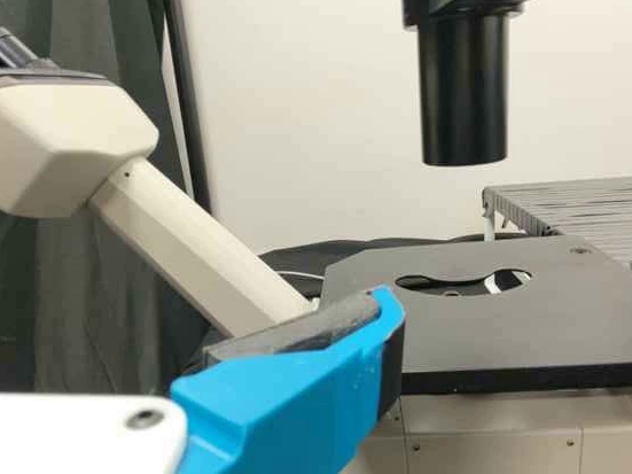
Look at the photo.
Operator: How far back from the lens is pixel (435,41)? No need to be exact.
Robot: approximately 24 centimetres
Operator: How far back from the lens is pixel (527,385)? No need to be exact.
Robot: approximately 21 centimetres
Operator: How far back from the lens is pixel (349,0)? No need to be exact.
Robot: approximately 91 centimetres
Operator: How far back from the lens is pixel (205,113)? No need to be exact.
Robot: approximately 101 centimetres
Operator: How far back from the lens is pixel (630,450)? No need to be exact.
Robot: approximately 25 centimetres
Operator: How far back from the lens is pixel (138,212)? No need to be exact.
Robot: approximately 28 centimetres
